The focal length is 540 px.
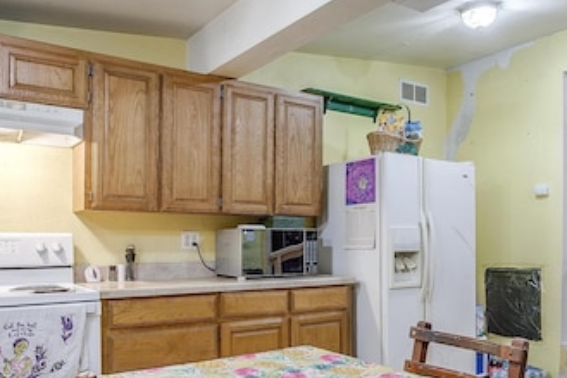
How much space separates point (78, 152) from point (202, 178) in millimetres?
679

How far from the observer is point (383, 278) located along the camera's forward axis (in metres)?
3.41

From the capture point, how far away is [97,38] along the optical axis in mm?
3515

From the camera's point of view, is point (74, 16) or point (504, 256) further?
point (504, 256)

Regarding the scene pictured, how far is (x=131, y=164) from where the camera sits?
3.23m

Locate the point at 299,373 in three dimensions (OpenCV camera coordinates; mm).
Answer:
(47, 540, 1549)

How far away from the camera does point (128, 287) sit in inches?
116

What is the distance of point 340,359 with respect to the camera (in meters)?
1.70

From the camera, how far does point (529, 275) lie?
388cm

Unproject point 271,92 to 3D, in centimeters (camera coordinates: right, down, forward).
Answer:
(-6, -61, 370)

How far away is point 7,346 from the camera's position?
7.97 feet

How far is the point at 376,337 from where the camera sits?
11.3ft

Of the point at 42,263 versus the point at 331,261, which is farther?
the point at 331,261

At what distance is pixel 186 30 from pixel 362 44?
1.27m

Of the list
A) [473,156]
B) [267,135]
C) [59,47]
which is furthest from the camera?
[473,156]

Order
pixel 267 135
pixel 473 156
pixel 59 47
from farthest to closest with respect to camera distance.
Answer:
pixel 473 156
pixel 267 135
pixel 59 47

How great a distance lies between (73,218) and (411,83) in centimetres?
287

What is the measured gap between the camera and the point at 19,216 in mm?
3233

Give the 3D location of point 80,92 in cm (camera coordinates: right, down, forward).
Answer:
(-104, -49, 312)

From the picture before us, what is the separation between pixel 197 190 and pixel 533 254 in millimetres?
2527

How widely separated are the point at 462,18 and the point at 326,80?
1166 millimetres

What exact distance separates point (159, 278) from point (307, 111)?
1.49 metres

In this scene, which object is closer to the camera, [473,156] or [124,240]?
[124,240]
